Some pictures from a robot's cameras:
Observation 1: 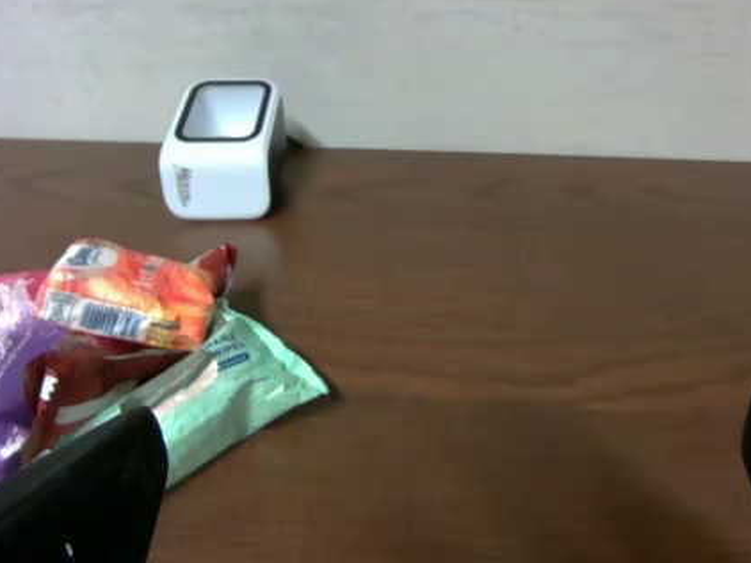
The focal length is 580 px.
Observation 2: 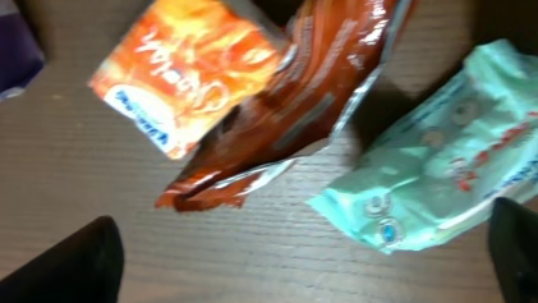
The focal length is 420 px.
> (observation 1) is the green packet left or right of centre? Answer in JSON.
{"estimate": "left"}
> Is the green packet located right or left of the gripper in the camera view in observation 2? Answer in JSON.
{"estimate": "right"}
